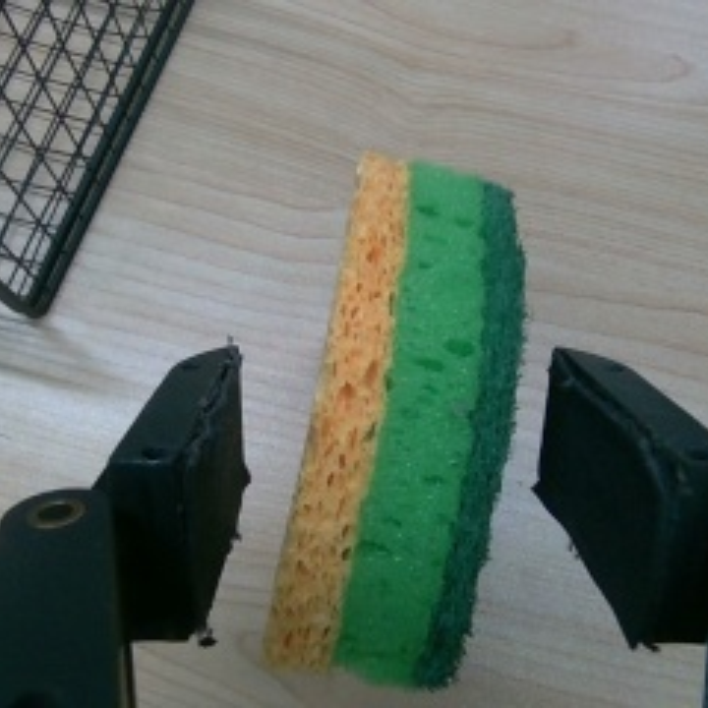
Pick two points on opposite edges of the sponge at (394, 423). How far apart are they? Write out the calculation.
True size ≈ 2.5 cm
Edges: (314, 407), (507, 446)
Size in the image = sqrt((507 - 314)^2 + (446 - 407)^2) = 197 px
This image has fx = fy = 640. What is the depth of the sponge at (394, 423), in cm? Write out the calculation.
Distance from the camera = focal length * true size / size in the image = 640 * 2.5 / 197 = 8.1 cm
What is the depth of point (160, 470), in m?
0.071
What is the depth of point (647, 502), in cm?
7.4
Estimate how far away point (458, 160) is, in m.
0.213
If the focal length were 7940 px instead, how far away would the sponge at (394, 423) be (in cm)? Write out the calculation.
Distance from the camera = focal length * true size / size in the image = 7940 * 2.5 / 197 = 100.8 cm
